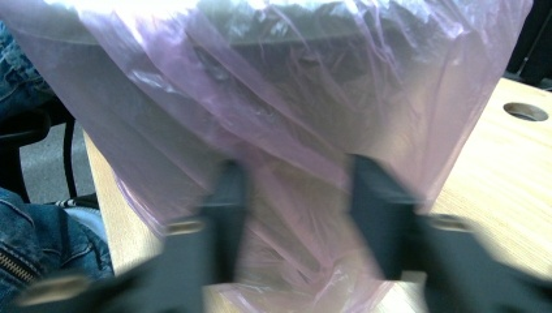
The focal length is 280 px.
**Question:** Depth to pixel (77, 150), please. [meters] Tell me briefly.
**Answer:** 1.410 meters from the camera.

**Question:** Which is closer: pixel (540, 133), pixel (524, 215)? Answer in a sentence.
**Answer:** Pixel (524, 215) sits closer.

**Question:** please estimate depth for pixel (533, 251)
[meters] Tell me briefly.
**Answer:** Close to 0.227 meters.

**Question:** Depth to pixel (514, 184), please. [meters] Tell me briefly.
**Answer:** Looks like 0.283 meters.

